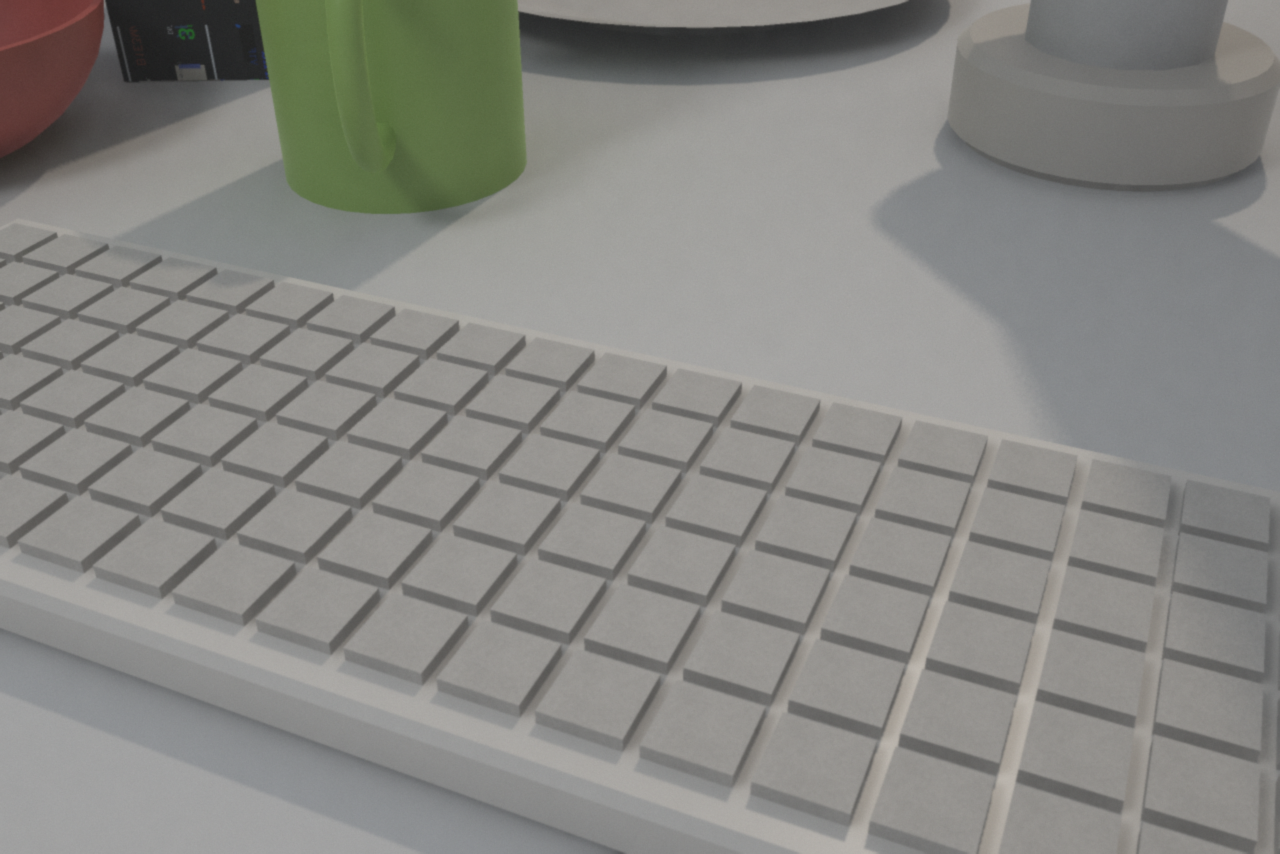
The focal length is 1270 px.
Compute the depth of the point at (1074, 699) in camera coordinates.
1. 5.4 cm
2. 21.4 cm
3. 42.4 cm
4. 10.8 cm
2
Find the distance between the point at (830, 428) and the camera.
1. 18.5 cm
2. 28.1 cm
2
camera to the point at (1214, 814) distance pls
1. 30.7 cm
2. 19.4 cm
2
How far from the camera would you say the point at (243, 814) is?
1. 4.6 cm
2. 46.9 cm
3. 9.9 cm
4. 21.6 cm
4
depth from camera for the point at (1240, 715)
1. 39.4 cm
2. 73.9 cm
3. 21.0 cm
3
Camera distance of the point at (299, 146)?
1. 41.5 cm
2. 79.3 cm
1
